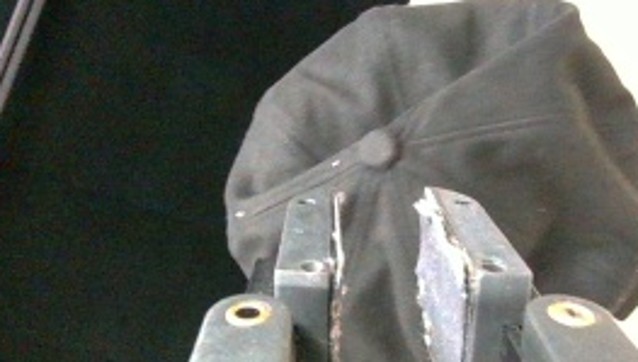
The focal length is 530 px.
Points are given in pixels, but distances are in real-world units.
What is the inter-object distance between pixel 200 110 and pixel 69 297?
515 mm

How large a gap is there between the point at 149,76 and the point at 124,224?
1.105ft

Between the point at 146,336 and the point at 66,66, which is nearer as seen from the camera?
the point at 66,66

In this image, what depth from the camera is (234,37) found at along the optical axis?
121.8cm

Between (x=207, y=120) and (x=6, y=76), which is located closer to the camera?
(x=6, y=76)

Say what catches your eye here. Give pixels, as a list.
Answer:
- crown button (377, 149)

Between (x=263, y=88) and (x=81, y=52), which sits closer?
(x=81, y=52)

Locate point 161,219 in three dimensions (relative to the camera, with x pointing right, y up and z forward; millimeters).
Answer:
(-367, -91, 1235)

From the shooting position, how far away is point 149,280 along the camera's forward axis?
125.6cm

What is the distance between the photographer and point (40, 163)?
1.100 meters

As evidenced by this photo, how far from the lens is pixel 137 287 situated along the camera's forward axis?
1247 millimetres

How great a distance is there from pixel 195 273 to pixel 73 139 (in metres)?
0.420

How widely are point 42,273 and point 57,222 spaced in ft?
0.390

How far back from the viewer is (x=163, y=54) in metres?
1.159

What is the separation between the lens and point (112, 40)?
3.643ft

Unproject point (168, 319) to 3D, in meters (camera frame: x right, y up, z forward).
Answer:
(-0.371, -0.342, 1.297)

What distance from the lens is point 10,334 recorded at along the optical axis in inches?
45.27

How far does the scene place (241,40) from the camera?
4.021ft
